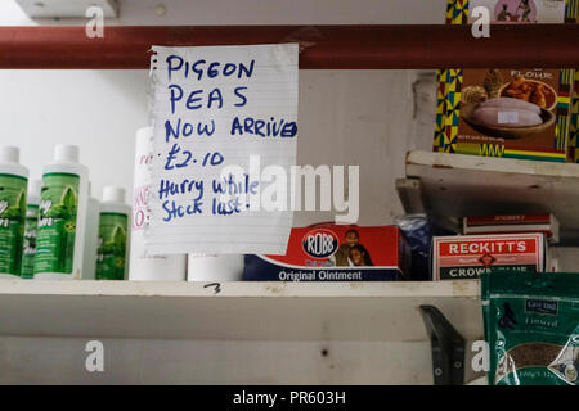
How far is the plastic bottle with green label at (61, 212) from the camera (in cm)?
172.5
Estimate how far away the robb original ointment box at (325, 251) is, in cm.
164.8
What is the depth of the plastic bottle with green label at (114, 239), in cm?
183.4
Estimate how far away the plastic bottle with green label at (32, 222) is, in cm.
180.4
